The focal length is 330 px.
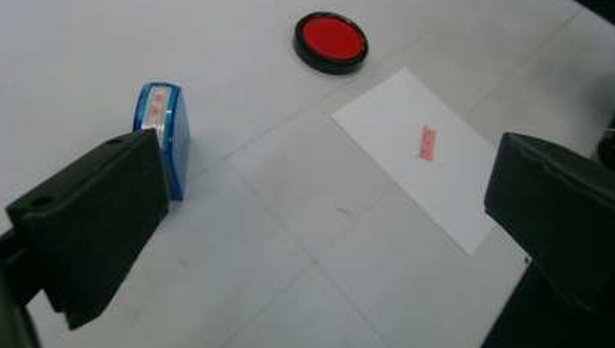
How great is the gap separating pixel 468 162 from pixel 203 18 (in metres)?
0.260

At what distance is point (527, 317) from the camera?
22.9 cm

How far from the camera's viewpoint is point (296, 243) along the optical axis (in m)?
0.207

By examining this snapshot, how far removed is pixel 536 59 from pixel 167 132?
41.3cm

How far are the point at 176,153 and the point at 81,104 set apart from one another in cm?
10.0

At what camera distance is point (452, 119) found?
0.969ft

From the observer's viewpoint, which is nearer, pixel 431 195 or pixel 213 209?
pixel 213 209

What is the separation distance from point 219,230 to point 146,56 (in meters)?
0.153

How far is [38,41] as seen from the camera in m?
0.233

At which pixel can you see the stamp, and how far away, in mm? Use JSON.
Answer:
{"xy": [164, 128], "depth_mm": 161}

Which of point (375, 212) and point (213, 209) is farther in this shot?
point (375, 212)

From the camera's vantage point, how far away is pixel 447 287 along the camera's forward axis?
0.218 metres

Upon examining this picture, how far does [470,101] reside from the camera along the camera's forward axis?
0.312 meters

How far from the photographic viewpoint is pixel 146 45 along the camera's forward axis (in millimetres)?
255

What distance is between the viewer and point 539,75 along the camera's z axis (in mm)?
361

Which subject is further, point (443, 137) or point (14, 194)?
point (443, 137)

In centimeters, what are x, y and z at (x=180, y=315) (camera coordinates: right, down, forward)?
(-6.8, 7.6, 17.3)

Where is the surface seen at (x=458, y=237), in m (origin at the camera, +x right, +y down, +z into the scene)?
(0.110, 0.046, 0.237)
